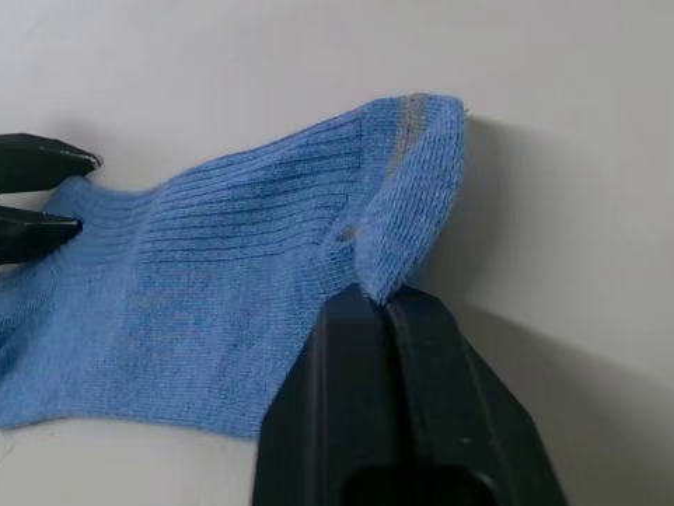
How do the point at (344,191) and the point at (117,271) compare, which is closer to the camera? The point at (344,191)
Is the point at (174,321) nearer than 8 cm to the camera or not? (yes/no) No
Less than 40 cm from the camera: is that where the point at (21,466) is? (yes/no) Yes
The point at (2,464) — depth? 19.8 cm
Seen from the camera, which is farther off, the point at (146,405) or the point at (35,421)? The point at (35,421)
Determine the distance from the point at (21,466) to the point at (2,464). 1.5 cm
